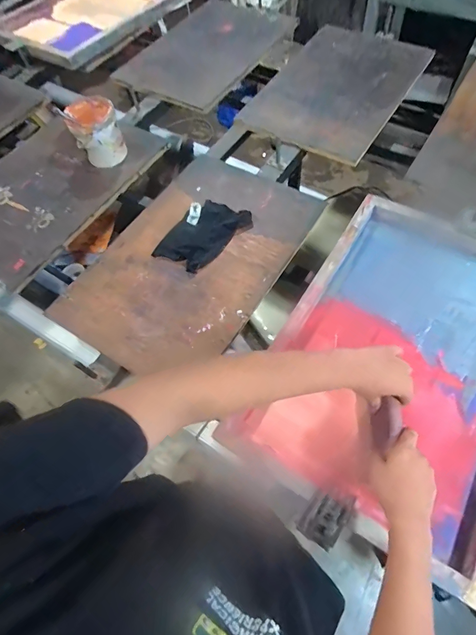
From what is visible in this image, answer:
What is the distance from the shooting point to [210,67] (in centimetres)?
125.7

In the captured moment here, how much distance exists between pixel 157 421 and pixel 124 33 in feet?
5.527

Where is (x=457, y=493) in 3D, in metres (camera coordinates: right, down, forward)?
(0.361, 0.288, 0.547)

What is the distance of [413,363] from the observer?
66.3 cm

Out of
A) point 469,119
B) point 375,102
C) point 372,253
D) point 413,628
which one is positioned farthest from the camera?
point 375,102

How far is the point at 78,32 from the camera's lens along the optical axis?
1468 millimetres

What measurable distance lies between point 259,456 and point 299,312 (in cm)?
28.8

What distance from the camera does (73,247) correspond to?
1.766 meters

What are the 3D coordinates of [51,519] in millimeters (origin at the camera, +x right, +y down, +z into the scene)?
(-119, 130, 225)

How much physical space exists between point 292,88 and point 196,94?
0.322 meters

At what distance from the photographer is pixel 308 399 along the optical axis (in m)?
0.653

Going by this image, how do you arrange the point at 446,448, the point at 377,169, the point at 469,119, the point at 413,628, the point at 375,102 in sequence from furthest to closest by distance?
1. the point at 377,169
2. the point at 375,102
3. the point at 469,119
4. the point at 446,448
5. the point at 413,628

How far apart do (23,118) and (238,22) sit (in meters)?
0.852

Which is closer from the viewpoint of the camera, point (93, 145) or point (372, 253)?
point (372, 253)

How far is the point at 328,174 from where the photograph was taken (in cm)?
230.6

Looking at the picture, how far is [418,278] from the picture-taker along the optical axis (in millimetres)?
748

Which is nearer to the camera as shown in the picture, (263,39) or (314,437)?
(314,437)

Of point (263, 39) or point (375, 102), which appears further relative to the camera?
point (263, 39)

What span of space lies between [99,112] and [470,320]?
41.57 inches

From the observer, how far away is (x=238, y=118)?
3.635 ft

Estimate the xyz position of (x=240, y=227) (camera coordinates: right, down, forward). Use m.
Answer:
(0.007, -0.218, 0.869)

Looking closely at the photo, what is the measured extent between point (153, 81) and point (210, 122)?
149.9 centimetres

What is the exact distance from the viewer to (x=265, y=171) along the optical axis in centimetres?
99.2
